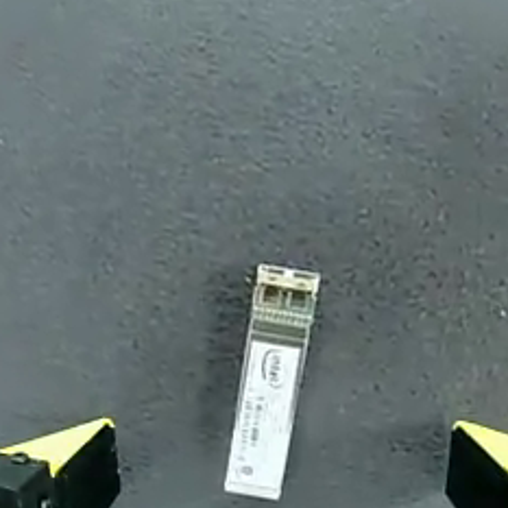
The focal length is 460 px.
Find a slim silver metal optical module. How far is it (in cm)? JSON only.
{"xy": [286, 293], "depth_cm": 10.2}
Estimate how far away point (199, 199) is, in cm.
11.3
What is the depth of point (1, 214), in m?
0.114
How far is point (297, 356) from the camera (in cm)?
10.2
